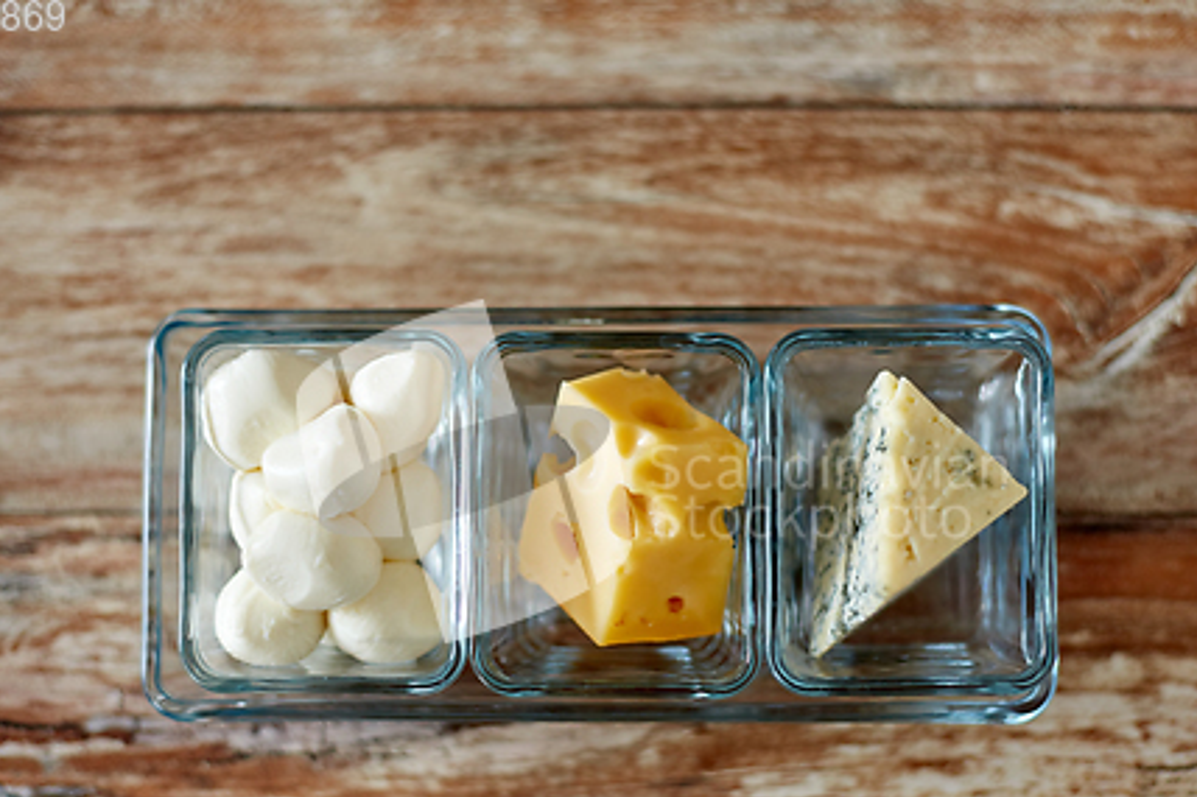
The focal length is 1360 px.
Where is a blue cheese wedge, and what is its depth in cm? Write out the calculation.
Pixel: (896, 504)
Edge pixels: (815, 655), (943, 415)
Size in the image = √((943 − 815)² + (655 − 415)²) = 272 px
Physical size ≈ 7.2 cm
Distance = focal length × physical size / size in the image = 1360 × 7.2 / 272 = 36.0 cm
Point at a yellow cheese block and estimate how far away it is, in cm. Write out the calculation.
Pixel: (636, 513)
Edge pixels: (630, 370), (639, 641)
Size in the image = √((639 − 630)² + (641 − 370)²) = 271 px
Physical size ≈ 7.1 cm
Distance = focal length × physical size / size in the image = 1360 × 7.1 / 271 = 35.6 cm
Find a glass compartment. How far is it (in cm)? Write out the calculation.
Pixel: (504, 487)
Edge pixels: (594, 694), (597, 334)
Size in the image = √((597 − 594)² + (694 − 334)²) = 360 px
Physical size ≈ 10.3 cm
Distance = focal length × physical size / size in the image = 1360 × 10.3 / 360 = 38.9 cm
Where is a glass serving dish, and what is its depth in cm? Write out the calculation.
Pixel: (488, 482)
Edge pixels: (152, 532), (1050, 515)
Size in the image = √((1050 − 152)² + (532 − 515)²) = 898 px
Physical size ≈ 25.3 cm
Distance = focal length × physical size / size in the image = 1360 × 25.3 / 898 = 38.3 cm
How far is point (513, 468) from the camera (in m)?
0.391
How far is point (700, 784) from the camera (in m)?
0.422
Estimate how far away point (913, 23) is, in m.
0.428
